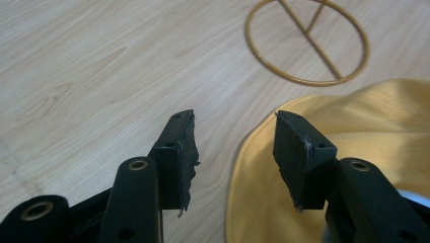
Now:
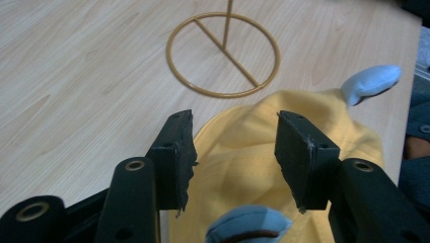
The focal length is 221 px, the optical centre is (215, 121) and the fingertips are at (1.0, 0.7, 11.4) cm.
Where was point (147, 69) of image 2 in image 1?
[223, 39]
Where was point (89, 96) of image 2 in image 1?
[163, 56]
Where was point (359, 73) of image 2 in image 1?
out of view
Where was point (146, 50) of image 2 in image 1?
[224, 20]
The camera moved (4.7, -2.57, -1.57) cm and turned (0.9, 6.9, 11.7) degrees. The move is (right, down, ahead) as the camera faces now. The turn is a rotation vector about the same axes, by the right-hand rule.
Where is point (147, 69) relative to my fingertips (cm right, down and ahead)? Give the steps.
In image 1: (223, 39)
Lens distortion: small
Corrected for the turn = (223, 39) rotated by (-0.9, -6.9, -11.7) degrees = (180, 45)
Shift in x = 180 − 147 = 33 px
Pixels from centre = 180 − 215 = -35 px
Depth = (focal length × move right − pixels from centre × move ahead) / shift = (221 × 4.7 − (-35) × (-1.57)) / 33 = (1038.7 − 54.95) / 33 = 983.75 / 33 = 29.8 cm
Right of the camera = (x − centre x) × depth / focal length = (147 − 215) × 29.8 / 221 = -9.2 cm
Down from the camera = (y − centre y) × depth / focal length = (69 − 121) × 29.8 / 221 = -7.0 cm
Offset = (right, down, depth) − fingertips = (-9.2, -7.0, 29.8) − (1.0, 0.7, 11.4) = (-10.2, -7.7, 18.4) cm
Between the fingers? no
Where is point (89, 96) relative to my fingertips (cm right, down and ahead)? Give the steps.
In image 1: (163, 56)
Lens distortion: small
Corrected for the turn = (163, 56) rotated by (-0.9, -6.9, -11.7) degrees = (122, 72)
Shift in x = 122 − 89 = 33 px
Pixels from centre = 122 − 215 = -93 px
Depth = (focal length × move right − pixels from centre × move ahead) / shift = (221 × 4.7 − (-93) × (-1.57)) / 33 = (1038.7 − 146.01) / 33 = 892.69 / 33 = 27.1 cm
Right of the camera = (x − centre x) × depth / focal length = (89 − 215) × 27.1 / 221 = -15.5 cm
Down from the camera = (y − centre y) × depth / focal length = (96 − 121) × 27.1 / 221 = -3.1 cm
Offset = (right, down, depth) − fingertips = (-15.5, -3.1, 27.1) − (1.0, 0.7, 11.4) = (-16.5, -3.8, 15.7) cm
Between the fingers? no
